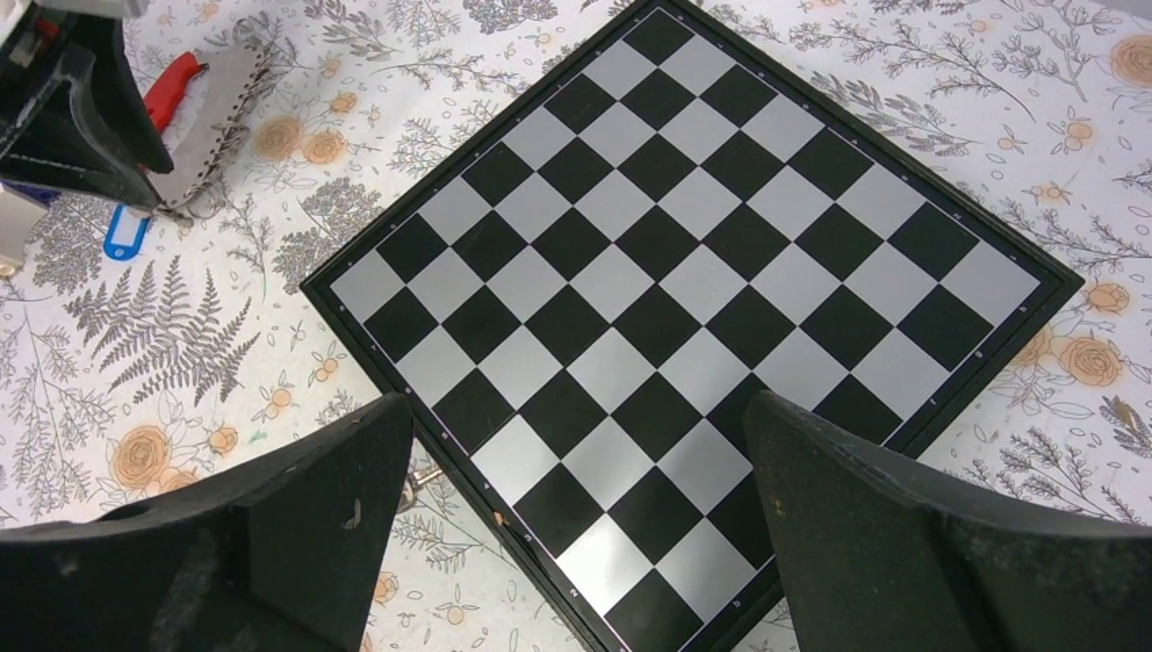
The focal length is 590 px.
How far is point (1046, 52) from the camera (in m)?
0.37
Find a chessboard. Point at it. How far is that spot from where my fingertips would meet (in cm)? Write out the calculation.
Where the fingertips would meet: at (578, 405), depth ~ 14.9 cm
Chessboard: at (678, 247), depth ~ 33.8 cm
Forward = object depth - fingertip depth = 33.8 - 14.9 = 18.9 cm
Right of the fingertips ~ 5.6 cm
Down from the fingertips ~ -6.7 cm
Distance = sqrt(forward**2 + right**2 + down**2) = sqrt(18.9**2 + 5.6**2 + (-6.7)**2) = 20.8 cm
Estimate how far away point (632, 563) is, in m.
0.29
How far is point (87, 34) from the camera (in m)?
0.31
